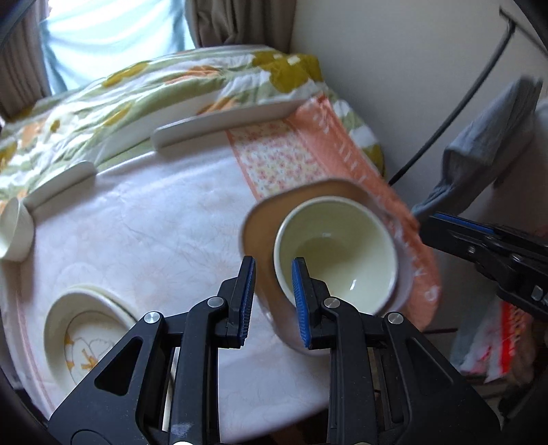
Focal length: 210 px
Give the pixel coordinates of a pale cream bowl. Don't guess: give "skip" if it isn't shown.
column 336, row 253
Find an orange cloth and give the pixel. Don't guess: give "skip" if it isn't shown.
column 325, row 144
